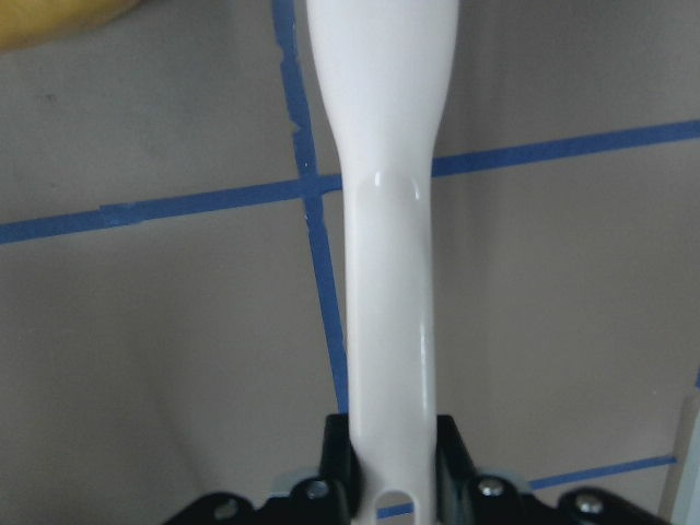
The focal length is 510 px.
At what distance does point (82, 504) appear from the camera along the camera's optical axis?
0.32 metres

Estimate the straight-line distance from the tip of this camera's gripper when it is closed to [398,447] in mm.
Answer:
30

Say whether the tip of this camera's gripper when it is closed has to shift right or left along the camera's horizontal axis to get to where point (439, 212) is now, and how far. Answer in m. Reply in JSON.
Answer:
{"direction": "right", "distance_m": 0.034}

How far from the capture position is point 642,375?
33.4 cm

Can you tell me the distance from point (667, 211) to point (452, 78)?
0.15 m

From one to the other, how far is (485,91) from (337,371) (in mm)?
174

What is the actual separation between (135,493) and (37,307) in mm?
141

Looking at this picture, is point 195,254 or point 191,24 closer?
point 191,24

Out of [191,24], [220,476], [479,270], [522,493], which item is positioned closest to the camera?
[522,493]

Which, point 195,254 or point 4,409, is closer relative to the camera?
point 195,254

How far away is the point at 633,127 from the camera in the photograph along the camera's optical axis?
0.852ft

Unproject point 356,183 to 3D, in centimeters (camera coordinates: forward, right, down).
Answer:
(13.7, 0.1, -2.2)

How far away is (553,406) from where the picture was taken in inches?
13.23

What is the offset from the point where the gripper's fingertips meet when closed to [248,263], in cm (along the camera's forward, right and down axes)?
(10.6, -6.6, -5.8)

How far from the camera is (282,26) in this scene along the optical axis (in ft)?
0.72

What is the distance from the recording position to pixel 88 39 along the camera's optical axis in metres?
0.21

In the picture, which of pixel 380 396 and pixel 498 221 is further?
pixel 498 221

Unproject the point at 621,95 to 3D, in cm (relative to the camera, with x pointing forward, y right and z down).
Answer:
(25.2, 13.5, -8.4)

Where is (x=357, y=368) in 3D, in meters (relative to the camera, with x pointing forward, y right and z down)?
(0.136, 0.002, 0.028)

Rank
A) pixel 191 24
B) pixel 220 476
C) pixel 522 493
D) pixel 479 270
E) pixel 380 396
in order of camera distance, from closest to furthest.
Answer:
pixel 522 493 → pixel 380 396 → pixel 191 24 → pixel 479 270 → pixel 220 476

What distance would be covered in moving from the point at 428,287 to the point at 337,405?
0.20 m

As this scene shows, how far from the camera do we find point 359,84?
0.13m

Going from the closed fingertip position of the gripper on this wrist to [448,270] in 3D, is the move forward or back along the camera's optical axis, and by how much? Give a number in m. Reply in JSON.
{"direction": "forward", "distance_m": 0.122}

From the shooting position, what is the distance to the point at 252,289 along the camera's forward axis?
273 millimetres

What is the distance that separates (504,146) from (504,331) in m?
0.11

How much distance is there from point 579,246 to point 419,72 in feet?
0.64

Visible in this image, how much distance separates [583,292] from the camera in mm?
300
